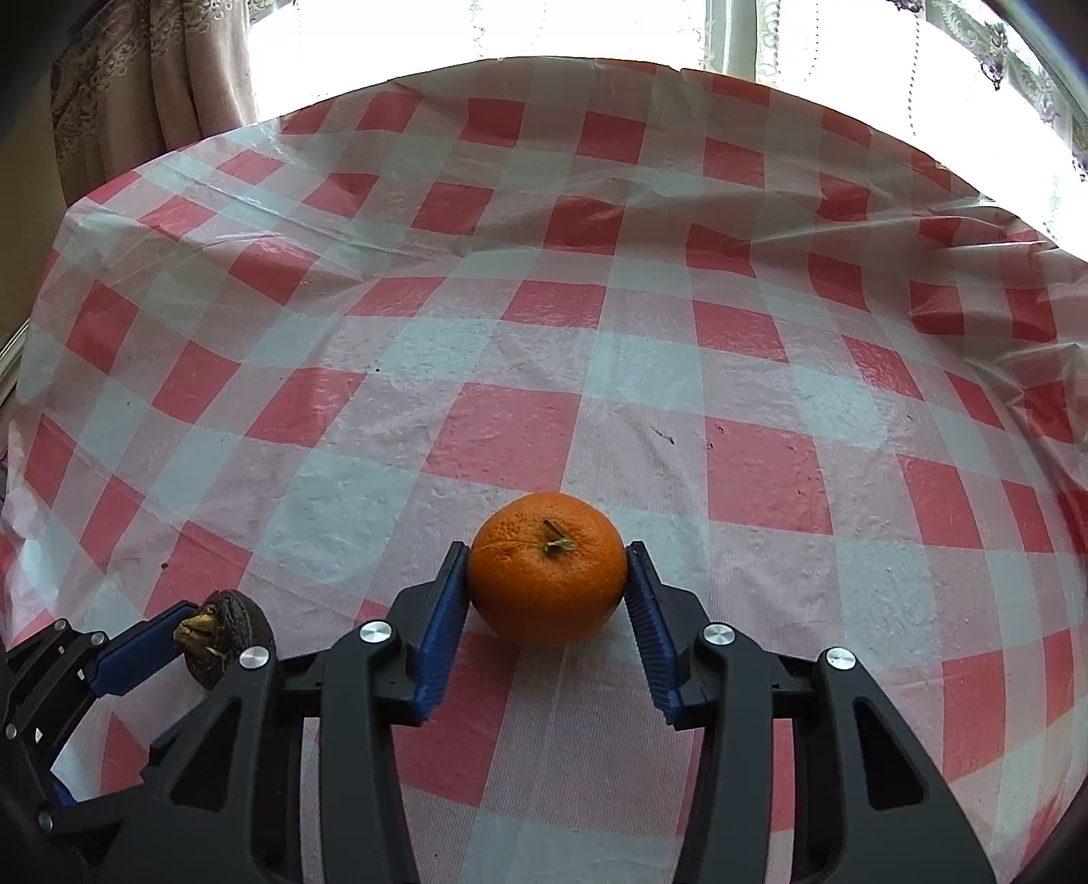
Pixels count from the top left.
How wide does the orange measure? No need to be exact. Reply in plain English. The orange measures 4 cm across.
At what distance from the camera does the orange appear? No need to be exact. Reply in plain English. The distance from the camera to the orange is 10 cm.
